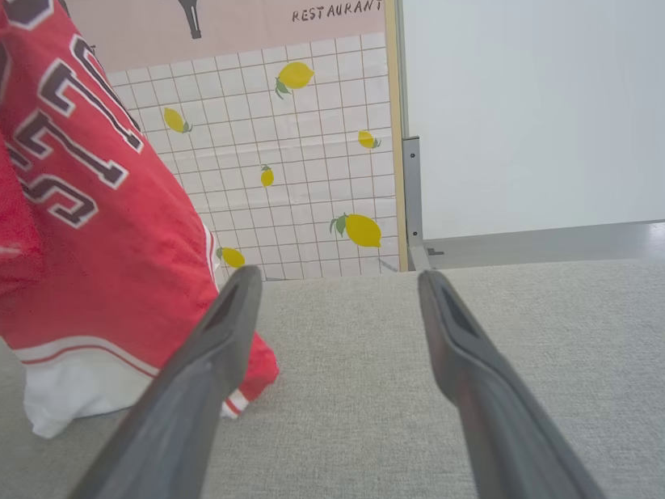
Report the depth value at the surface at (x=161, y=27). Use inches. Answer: Somewhere near 31.2 inches.
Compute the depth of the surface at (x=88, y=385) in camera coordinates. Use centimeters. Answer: Close to 27.0 centimeters.
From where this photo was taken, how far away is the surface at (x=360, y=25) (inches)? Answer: 30.2 inches, roughly.
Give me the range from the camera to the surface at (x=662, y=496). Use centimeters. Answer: About 20.7 centimeters from the camera.
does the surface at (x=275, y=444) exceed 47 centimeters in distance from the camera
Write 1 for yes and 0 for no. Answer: 0
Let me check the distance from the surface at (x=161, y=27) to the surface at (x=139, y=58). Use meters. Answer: Roughly 0.083 meters in a straight line.
